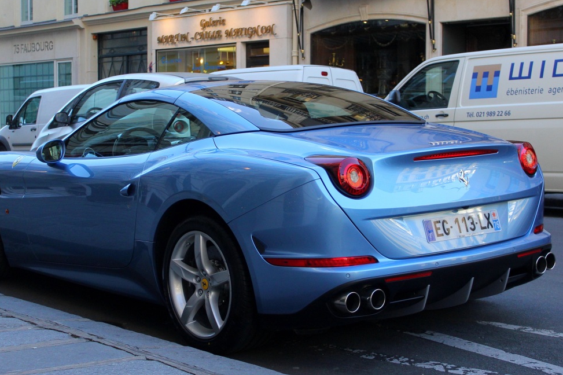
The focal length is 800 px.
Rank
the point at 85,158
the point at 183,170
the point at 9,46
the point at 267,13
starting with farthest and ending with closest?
1. the point at 9,46
2. the point at 267,13
3. the point at 85,158
4. the point at 183,170

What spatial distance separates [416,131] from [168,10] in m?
20.3

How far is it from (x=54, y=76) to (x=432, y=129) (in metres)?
25.1

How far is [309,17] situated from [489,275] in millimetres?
16818

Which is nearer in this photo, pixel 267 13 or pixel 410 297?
pixel 410 297

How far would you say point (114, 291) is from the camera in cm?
492

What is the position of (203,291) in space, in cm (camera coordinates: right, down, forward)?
(-41, 55, 421)

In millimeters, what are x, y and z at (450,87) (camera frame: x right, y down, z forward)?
(2327, -1375, 10957)

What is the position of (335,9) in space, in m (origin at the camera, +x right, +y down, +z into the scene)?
(1.34, -4.42, 19.69)

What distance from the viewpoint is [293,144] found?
398cm

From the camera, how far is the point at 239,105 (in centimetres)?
455

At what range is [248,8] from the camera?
69.6ft

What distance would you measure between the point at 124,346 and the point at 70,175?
1.61 m

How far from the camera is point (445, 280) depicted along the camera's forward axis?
12.6 ft

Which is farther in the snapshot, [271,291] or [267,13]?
[267,13]

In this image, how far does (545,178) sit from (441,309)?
226 inches

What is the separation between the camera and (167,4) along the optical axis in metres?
23.5

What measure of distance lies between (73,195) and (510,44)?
546 inches

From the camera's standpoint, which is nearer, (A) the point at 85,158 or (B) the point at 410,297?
(B) the point at 410,297

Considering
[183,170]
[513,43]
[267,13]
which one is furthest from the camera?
[267,13]

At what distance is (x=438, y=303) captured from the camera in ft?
13.4

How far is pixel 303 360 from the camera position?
13.8 ft

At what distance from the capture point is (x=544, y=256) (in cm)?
432
